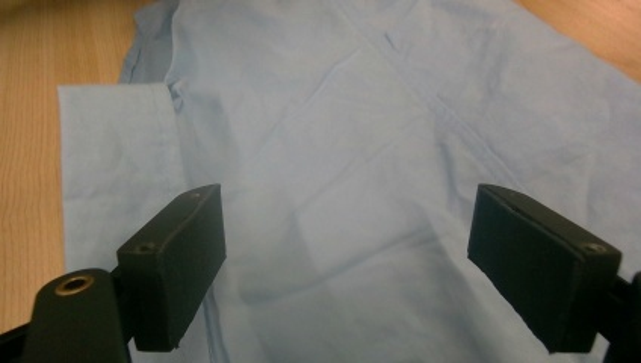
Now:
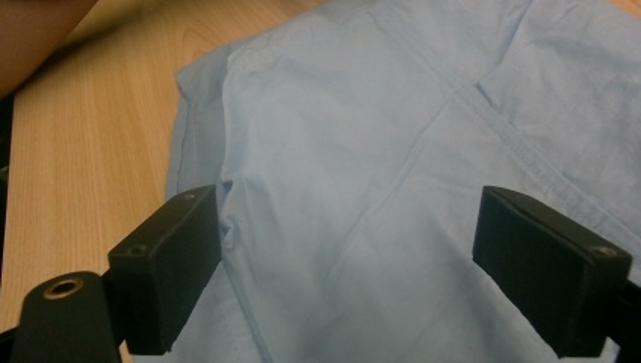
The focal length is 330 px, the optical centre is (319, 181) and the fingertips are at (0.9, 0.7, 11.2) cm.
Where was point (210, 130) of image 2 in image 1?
[158, 58]
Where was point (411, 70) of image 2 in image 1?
[337, 23]
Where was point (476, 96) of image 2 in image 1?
[383, 43]
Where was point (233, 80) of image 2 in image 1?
[183, 13]
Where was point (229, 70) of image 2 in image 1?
[179, 7]
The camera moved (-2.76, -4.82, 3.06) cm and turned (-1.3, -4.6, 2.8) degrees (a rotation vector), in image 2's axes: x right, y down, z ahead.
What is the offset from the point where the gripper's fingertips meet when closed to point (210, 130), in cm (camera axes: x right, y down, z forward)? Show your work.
Match in image 1: (158, 58)
Lens distortion: small
Without the rotation = (158, 58) rotated by (1.3, 4.6, -2.8) degrees = (183, 61)
Disparity in y = 61 - 130 = -69 px
Pixels from centre = 61 - 181 = -120 px
Depth = (focal length × move down - pixels from centre × move ahead) / disparity = (330 × (-4.82) - (-120) × 3.06) / (-69) = (-1590.6 - (-367.2)) / (-69) = -1223.4 / (-69) = 17.7 cm
Right of the camera = (x - centre x) × depth / focal length = (210 - 319) × 17.7 / 330 = -5.8 cm
Down from the camera = (y - centre y) × depth / focal length = (130 - 181) × 17.7 / 330 = -2.7 cm
From the fingertips = (right, down, depth) - fingertips = (-5.8, -2.7, 17.7) - (0.9, 0.7, 11.2) = (-6.7, -3.4, 6.5) cm
Between the fingers? no
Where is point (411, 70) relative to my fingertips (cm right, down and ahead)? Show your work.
Match in image 1: (337, 23)
Lens distortion: small
Without the rotation = (337, 23) rotated by (1.3, 4.6, -2.8) degrees = (356, 11)
Disparity in y = 11 - 70 = -59 px
Pixels from centre = 11 - 181 = -170 px
Depth = (focal length × move down - pixels from centre × move ahead) / disparity = (330 × (-4.82) - (-170) × 3.06) / (-59) = (-1590.6 - (-520.2)) / (-59) = -1070.4 / (-59) = 18.1 cm
Right of the camera = (x - centre x) × depth / focal length = (411 - 319) × 18.1 / 330 = 5.0 cm
Down from the camera = (y - centre y) × depth / focal length = (70 - 181) × 18.1 / 330 = -6.1 cm
From the fingertips = (right, down, depth) - fingertips = (5.0, -6.1, 18.1) - (0.9, 0.7, 11.2) = (4.1, -6.8, 6.9) cm
Between the fingers? no
